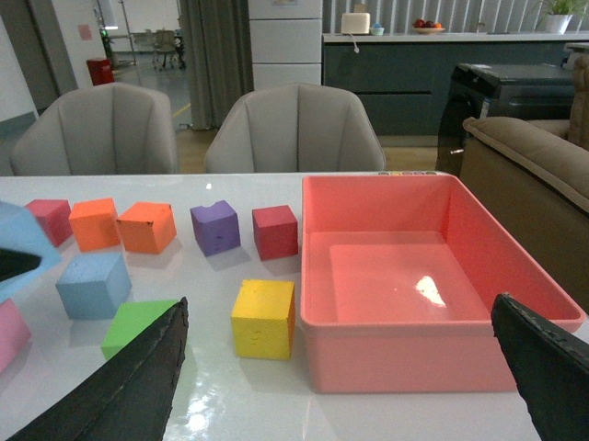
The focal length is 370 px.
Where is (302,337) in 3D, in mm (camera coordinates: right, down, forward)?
(8, 133, 430)

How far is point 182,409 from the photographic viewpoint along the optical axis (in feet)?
1.18

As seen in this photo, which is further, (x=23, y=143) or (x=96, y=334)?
(x=23, y=143)

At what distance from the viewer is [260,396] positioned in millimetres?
370

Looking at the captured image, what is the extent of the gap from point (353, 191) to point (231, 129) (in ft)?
1.75

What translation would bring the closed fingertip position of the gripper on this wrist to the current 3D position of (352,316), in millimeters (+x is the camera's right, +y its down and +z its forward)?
(65, 93, 361)

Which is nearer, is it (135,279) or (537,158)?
(135,279)

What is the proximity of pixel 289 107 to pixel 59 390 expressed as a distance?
88.6 centimetres

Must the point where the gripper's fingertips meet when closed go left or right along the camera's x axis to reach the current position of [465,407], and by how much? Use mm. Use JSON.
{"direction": "right", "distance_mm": 158}

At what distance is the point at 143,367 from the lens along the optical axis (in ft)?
0.25

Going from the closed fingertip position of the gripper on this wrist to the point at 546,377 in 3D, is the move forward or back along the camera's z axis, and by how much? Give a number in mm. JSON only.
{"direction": "back", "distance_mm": 20}

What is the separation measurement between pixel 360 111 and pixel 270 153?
0.926 feet

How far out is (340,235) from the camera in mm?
623

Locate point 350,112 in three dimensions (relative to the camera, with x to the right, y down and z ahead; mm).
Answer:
(152, -312, 1015)

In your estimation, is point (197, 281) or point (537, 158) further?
point (537, 158)

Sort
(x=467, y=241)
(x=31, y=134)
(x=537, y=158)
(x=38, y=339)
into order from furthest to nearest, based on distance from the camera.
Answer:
1. (x=537, y=158)
2. (x=31, y=134)
3. (x=467, y=241)
4. (x=38, y=339)

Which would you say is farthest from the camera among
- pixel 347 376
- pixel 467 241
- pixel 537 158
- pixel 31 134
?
pixel 537 158

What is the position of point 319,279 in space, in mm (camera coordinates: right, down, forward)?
(35, 79, 527)

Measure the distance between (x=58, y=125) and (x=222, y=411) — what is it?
3.354 feet

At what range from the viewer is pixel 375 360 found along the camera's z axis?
0.33m

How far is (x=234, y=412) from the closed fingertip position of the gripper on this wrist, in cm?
30.9

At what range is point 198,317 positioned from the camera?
1.534ft

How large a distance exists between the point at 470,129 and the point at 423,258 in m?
1.35

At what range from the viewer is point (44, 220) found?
0.58 meters

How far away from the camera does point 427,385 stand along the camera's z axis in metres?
0.36

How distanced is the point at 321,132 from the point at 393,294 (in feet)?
2.17

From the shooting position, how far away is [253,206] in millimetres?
734
